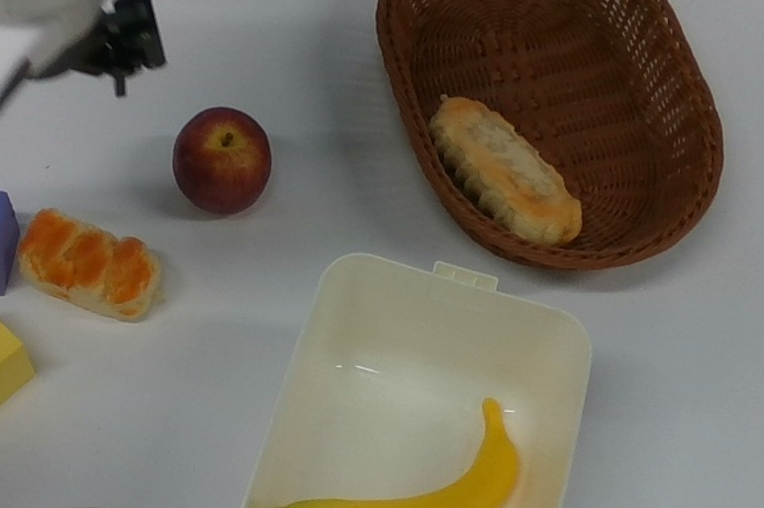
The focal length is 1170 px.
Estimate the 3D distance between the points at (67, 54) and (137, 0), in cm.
7.2
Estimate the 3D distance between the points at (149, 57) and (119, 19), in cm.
4.2
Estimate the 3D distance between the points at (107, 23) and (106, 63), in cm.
3.4
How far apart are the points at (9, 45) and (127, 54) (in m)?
0.175
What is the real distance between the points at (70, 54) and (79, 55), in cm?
1.2
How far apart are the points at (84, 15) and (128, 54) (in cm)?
14.5
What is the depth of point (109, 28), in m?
0.693
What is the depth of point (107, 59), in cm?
72.1
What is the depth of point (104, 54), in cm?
72.1
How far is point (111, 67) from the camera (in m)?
0.722
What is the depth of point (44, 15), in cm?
56.6
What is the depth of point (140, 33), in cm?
69.1
